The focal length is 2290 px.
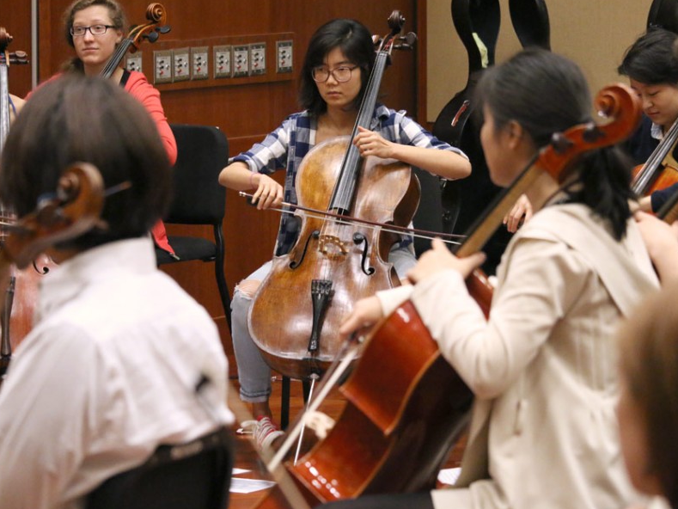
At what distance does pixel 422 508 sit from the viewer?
322cm

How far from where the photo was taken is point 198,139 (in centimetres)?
718

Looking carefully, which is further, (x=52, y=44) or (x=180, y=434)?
(x=52, y=44)

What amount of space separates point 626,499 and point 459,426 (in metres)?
0.52

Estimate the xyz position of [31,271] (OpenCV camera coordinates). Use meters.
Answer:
(-0.78, 0.04, 5.81)

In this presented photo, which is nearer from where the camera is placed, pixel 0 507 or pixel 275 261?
pixel 0 507

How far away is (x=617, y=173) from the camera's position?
10.8 feet

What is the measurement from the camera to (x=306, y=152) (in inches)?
249

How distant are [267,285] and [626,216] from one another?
2.65 metres

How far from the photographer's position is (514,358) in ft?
9.84

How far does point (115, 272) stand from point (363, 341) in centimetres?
115

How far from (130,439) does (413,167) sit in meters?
4.47

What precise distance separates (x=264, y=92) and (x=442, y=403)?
5.73 metres

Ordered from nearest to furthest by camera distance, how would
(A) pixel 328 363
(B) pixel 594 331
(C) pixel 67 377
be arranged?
(C) pixel 67 377, (B) pixel 594 331, (A) pixel 328 363

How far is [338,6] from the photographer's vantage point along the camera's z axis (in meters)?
9.57

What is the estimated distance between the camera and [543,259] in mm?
3047

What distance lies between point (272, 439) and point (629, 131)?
9.07 feet

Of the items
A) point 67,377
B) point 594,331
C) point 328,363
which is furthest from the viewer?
point 328,363

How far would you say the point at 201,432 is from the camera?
2.50 m

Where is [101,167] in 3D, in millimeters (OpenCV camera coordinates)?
(-255, -94, 2459)

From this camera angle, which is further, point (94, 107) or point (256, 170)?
point (256, 170)

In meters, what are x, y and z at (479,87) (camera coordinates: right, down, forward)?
(0.21, -0.26, 3.51)

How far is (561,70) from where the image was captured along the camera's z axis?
333cm
